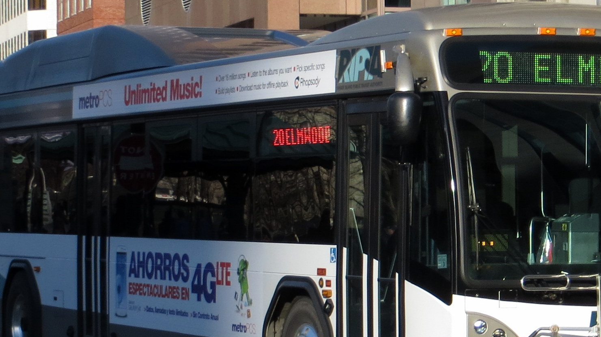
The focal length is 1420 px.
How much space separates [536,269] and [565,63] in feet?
4.50

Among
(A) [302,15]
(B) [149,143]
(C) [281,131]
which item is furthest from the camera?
(A) [302,15]

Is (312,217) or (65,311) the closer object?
(312,217)

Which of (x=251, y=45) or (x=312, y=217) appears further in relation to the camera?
(x=251, y=45)

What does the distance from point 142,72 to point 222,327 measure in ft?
9.05

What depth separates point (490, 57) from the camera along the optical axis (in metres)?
8.82

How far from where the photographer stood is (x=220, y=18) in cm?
5397

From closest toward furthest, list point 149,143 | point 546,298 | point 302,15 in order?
point 546,298 < point 149,143 < point 302,15

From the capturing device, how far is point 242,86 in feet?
35.5

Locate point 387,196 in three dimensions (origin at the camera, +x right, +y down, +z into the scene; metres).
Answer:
(0.56, 0.18, 9.13)

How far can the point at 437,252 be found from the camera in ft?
28.3

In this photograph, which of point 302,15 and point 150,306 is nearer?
point 150,306

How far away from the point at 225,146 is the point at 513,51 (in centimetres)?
295

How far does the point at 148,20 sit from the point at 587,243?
57.0 metres

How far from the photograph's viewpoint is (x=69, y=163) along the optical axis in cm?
1374

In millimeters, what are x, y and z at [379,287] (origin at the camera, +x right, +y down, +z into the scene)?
(511, 769, 9133)

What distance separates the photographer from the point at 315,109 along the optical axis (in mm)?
9988

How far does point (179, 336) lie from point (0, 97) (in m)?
4.86

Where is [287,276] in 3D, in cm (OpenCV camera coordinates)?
(-9, 78, 1013)

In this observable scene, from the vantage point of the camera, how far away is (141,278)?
40.4 feet

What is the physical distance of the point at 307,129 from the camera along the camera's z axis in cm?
1004

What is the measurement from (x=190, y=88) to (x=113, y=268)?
2109 millimetres

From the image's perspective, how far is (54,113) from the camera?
46.3ft
